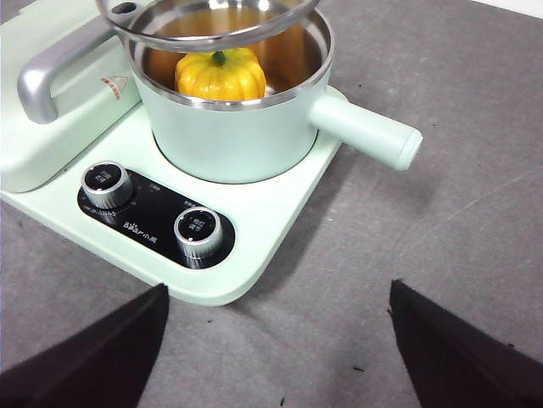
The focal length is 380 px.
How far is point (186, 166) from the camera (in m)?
0.317
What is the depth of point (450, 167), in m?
0.412
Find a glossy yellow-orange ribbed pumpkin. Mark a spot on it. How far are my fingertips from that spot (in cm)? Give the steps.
Where the fingertips would meet: pixel (281, 294), depth ≈ 12.3 cm
Glossy yellow-orange ribbed pumpkin: pixel (221, 76), depth ≈ 32.2 cm
Ahead = object depth - fingertip depth = 32.2 - 12.3 = 19.9 cm
Right of the fingertips ≈ -4.8 cm
Down from the fingertips ≈ -13.6 cm
Distance = sqrt(ahead^2 + right^2 + down^2) = sqrt(19.9^2 + (-4.8)^2 + (-13.6)^2) = 24.6 cm
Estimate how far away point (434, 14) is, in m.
0.592
